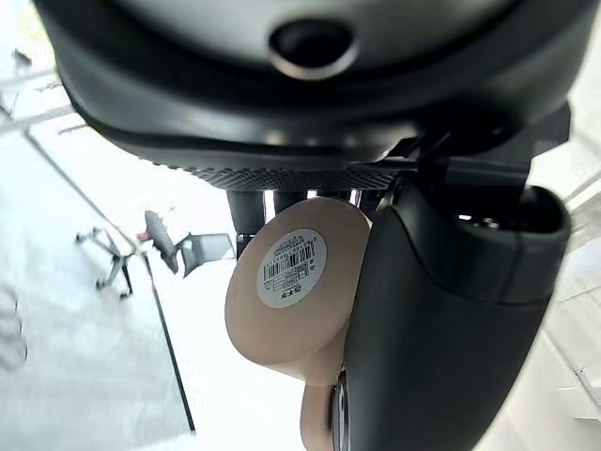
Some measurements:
Input: Looking at this photo, what's the depth of pixel (x=295, y=303), in inches?
Output: 4 in
Input: Quick one: depth of pixel (x=88, y=99), in inches?
Output: 2 in
Input: So how far away from us is pixel (x=272, y=174) in this picture, in inches?
Output: 3 in
